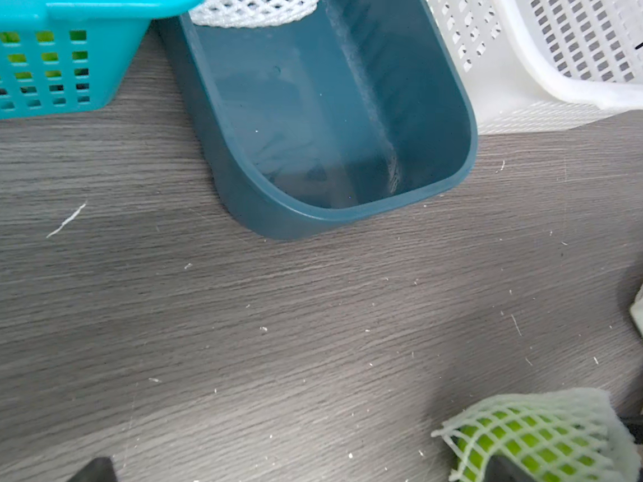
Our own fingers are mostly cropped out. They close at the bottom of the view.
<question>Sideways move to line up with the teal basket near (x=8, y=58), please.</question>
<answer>4.1 in left.</answer>
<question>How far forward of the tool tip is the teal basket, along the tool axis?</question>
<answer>3.6 in.</answer>
